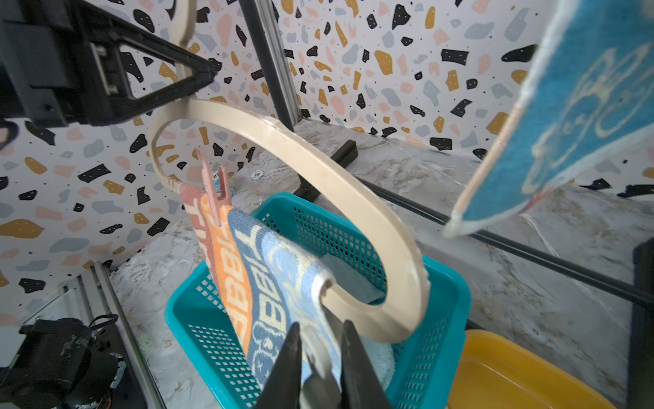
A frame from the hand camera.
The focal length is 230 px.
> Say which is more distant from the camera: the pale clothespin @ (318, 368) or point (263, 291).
Point (263, 291)
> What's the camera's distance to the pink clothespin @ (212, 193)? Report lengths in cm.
Around 22.9 centimeters
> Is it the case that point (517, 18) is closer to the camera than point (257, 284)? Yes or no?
No
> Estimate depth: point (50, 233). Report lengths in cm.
Around 50.4 centimeters
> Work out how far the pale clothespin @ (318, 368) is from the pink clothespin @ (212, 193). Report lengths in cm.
Around 20.2 centimeters
